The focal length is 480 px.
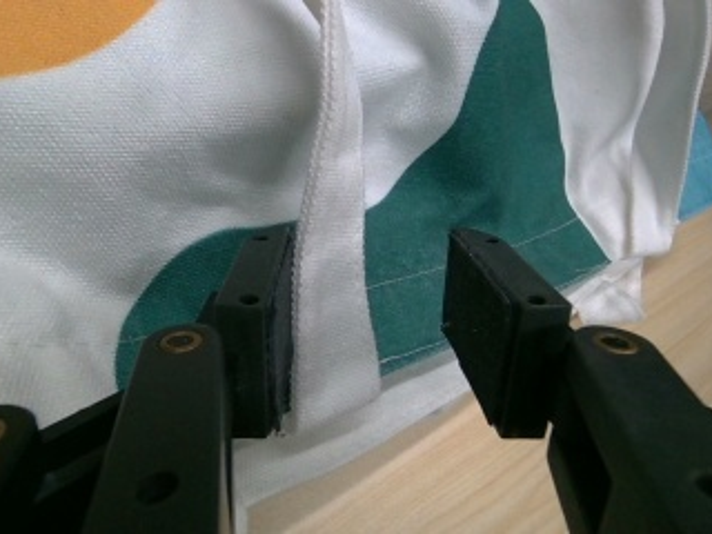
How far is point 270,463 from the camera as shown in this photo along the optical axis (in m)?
0.13

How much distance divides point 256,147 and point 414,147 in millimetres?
63

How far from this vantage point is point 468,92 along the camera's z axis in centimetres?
16.9

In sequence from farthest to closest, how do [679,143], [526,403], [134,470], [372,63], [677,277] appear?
[677,277] > [679,143] > [372,63] > [526,403] > [134,470]

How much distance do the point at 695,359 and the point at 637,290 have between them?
0.07 meters

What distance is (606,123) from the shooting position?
0.23 meters

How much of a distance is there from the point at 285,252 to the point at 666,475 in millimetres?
69

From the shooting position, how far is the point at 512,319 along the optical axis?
3.16 inches

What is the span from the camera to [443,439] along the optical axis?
173 millimetres

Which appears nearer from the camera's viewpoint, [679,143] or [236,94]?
[236,94]

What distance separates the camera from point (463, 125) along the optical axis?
17.3 centimetres

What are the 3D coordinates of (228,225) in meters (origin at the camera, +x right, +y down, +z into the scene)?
(-0.033, -0.011, 0.125)

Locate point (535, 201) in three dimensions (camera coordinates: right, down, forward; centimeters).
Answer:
(7.7, -2.8, 21.0)

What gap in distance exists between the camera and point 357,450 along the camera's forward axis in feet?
0.51

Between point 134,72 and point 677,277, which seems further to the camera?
point 677,277

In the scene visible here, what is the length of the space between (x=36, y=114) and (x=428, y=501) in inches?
6.14

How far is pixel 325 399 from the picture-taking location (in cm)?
9.7

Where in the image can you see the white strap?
[330, 279]
